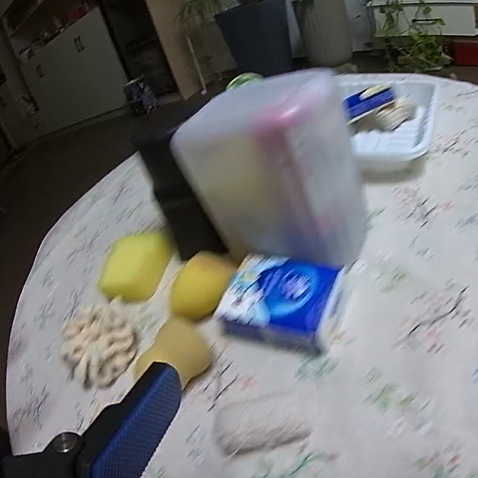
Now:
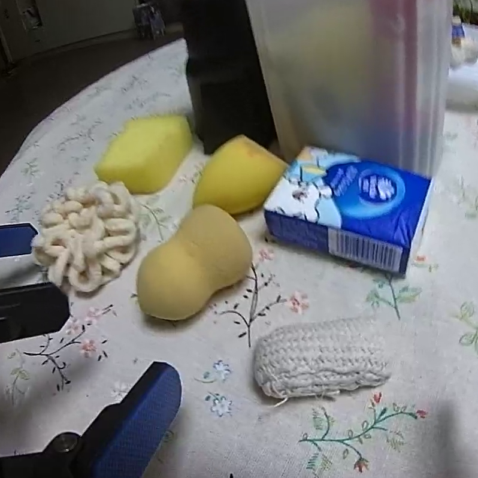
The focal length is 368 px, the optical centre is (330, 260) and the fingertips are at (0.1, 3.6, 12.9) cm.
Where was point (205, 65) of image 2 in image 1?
[163, 194]
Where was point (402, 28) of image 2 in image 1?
[283, 159]
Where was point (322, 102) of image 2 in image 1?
[248, 221]
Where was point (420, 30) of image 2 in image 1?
[300, 154]
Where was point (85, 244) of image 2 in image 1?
[98, 350]
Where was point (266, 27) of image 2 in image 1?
[192, 168]
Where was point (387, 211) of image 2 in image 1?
[301, 306]
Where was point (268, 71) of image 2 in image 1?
[203, 201]
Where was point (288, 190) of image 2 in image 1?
[230, 299]
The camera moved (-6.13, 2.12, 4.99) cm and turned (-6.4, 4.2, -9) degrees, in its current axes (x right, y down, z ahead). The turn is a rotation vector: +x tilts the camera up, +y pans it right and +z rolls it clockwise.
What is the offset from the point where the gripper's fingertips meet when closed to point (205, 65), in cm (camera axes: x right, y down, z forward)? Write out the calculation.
In image 1: (163, 194)
Lens distortion: large, but it has little effect on this depth
Without the rotation = (163, 194) rotated by (6.4, -4.2, 9) degrees = (140, 118)
Shift in x = 140 - 205 = -65 px
Pixels from centre = 140 - 330 = -190 px
Depth = (focal length * move right - pixels from centre * move ahead) / shift = (368 * (-6.13) - (-190) * 4.99) / (-65) = (-2255.84 - (-948.1)) / (-65) = -1307.74 / (-65) = 20.1 cm
Right of the camera: about -8.1 cm
Down from the camera: about -12.4 cm
From the fingertips = (right, down, depth) - fingertips = (-8.1, -12.4, 20.1) - (0.1, 3.6, 12.9) = (-8.2, -16.0, 7.2) cm
Is that point where the fingertips would close? no
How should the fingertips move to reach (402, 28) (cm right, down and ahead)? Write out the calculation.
In image 1: (283, 159)
Lens distortion: too large to triangulate
Depth by eye: about 13.7 cm
Right of the camera: about 3.2 cm
Down from the camera: about -10.3 cm
From the fingertips = (right, down, depth) - fingertips = (3.2, -10.3, 13.7) - (0.1, 3.6, 12.9) = (3.1, -13.9, 0.8) cm
Is that point where the fingertips would close? no
